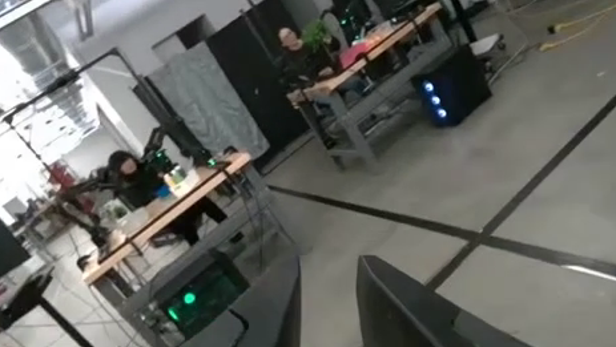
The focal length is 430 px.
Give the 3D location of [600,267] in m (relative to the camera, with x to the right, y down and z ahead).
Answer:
(1.154, 0.374, 1.704)

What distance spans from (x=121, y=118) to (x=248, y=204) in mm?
2578

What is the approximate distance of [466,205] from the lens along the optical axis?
103.24 inches

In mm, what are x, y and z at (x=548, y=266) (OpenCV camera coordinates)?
(1037, 403, 1860)

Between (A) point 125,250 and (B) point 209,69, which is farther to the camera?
(B) point 209,69

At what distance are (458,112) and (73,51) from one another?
4.204m

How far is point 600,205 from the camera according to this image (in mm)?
2007

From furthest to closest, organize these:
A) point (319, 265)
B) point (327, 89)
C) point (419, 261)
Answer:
point (327, 89)
point (319, 265)
point (419, 261)

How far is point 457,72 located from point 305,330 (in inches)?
96.19

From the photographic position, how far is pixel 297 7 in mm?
5219

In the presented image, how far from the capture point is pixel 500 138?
3.087 metres

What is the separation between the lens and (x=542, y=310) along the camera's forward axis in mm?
1679

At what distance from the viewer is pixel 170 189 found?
3041 mm

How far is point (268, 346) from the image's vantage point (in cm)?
6.0

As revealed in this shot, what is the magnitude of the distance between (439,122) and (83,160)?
378.4cm

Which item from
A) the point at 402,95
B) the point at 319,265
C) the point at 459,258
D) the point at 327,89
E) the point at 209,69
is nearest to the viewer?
the point at 459,258

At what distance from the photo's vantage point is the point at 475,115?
3699mm

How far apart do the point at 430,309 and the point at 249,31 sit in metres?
5.757

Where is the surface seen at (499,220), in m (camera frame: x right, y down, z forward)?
(1.020, 0.251, 2.317)

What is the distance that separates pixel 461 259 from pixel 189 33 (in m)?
4.394

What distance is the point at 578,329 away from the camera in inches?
60.19

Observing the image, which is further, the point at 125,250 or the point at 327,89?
the point at 327,89

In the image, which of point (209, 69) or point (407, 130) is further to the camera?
point (209, 69)
